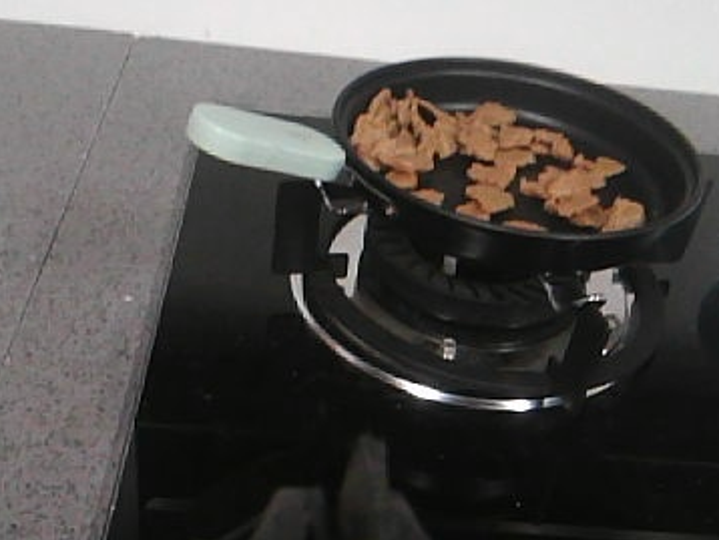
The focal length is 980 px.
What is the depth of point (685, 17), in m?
0.69
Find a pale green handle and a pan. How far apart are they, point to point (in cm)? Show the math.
Pale green handle: at (248, 139), depth ~ 35.1 cm
Pan: at (609, 125), depth ~ 48.3 cm
Offset in the image plane ~ 16.7 cm
Depth offset = 48.3 - 35.1 = 13.2 cm
Total distance = sqrt(offset in the image plane**2 + depth offset**2) = sqrt(16.7**2 + 13.2**2) = 21.3 cm
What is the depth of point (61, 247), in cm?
49.4
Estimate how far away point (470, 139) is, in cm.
46.3
